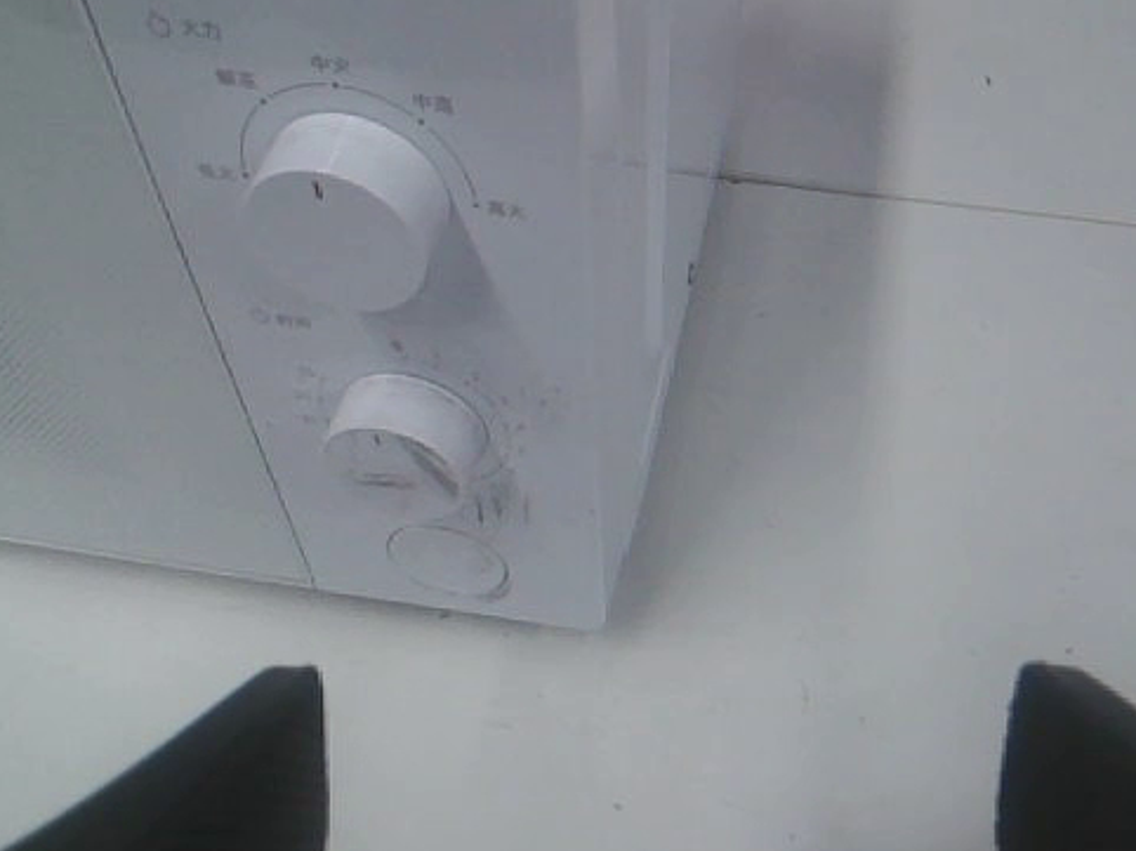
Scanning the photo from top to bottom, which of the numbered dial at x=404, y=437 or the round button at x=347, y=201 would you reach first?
the round button
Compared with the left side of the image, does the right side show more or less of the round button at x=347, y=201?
less
